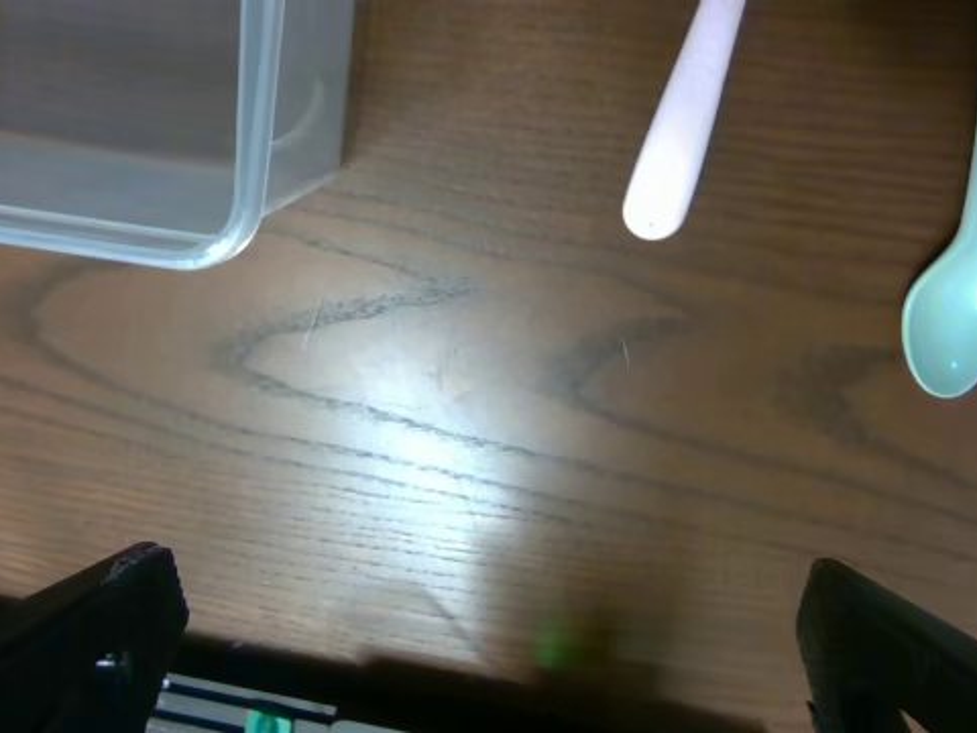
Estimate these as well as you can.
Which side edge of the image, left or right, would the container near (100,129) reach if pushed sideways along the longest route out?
right
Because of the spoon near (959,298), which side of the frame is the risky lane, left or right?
right
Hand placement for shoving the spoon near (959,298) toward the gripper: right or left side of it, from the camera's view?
right
